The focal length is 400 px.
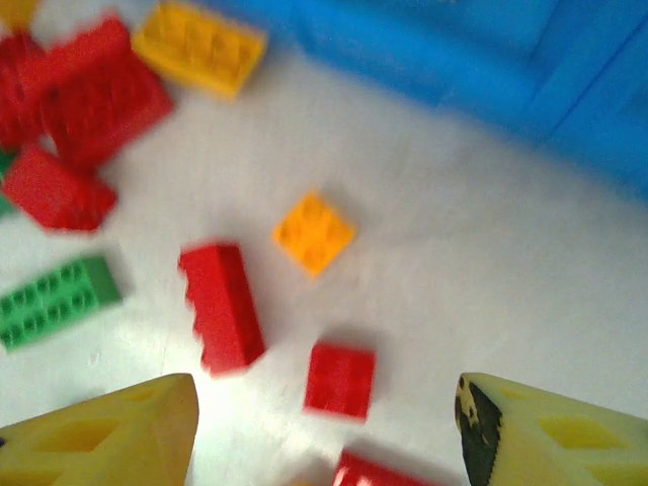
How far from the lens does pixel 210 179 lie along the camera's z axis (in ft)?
0.736

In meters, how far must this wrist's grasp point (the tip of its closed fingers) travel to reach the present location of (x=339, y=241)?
0.107

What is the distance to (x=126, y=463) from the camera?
6.3 cm

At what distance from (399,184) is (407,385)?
0.104 metres

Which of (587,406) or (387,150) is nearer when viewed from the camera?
(587,406)

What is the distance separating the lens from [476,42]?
20.2 cm

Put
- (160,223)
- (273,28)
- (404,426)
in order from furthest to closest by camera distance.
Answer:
(160,223)
(404,426)
(273,28)

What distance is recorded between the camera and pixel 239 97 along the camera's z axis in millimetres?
223

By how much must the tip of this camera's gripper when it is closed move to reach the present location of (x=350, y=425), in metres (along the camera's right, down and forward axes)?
(0.015, 0.061, 0.116)

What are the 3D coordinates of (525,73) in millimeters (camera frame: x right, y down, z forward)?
(77, -64, 147)

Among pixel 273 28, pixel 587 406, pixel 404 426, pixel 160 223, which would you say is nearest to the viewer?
pixel 587 406

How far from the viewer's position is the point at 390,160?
0.686 ft

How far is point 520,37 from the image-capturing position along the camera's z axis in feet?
0.648

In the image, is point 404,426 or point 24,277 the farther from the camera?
point 24,277

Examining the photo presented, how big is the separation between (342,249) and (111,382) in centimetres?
15.6

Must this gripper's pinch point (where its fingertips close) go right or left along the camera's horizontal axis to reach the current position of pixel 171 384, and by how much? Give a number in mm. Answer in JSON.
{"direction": "left", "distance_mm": 33}

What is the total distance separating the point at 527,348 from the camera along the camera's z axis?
197 millimetres

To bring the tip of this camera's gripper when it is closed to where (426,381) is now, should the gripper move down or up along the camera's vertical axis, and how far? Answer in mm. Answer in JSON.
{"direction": "down", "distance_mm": 35}

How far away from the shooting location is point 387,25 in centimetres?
15.4

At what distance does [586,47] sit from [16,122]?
27.4cm

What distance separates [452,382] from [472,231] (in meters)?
0.078

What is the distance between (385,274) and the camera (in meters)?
0.208

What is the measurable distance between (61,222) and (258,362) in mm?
128

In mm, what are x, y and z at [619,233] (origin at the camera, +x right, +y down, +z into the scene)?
(146, -5, 192)

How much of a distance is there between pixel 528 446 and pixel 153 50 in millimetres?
230

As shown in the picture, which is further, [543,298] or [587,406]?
[543,298]

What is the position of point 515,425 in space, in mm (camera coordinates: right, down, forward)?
(33, 30, 66)
